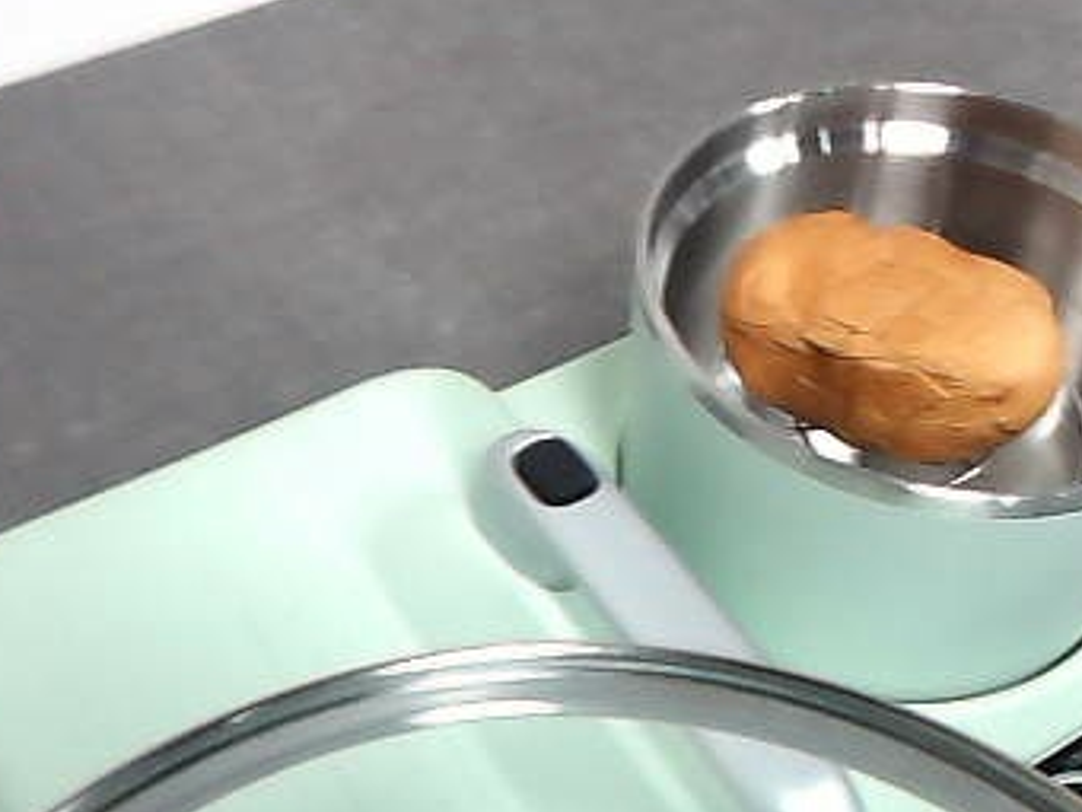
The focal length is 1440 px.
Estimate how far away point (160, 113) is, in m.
0.62
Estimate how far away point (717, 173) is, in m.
0.40
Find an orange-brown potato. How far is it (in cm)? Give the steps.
Position in the image: (895, 335)
Edges: (723, 284), (1061, 396)
Size in the image = √((1061 − 723)² + (396 − 284)²) = 356 px
Real size ≈ 9.3 cm
Distance = focal length × real size / size in the image = 1440 × 9.3 / 356 = 37.6 cm
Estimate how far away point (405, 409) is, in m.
0.41
